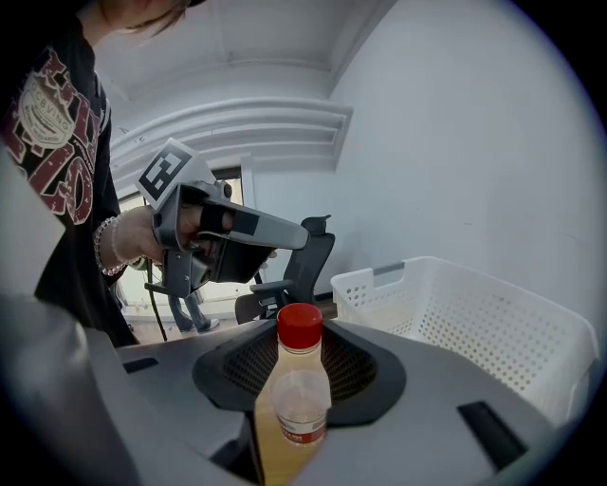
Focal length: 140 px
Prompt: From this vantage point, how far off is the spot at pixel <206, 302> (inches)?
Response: roughly 68.2 inches

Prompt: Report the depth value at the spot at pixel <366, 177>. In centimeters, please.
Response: roughly 105.4 centimeters

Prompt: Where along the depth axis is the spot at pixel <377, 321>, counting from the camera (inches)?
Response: roughly 10.5 inches

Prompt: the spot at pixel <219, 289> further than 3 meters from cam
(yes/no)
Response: no

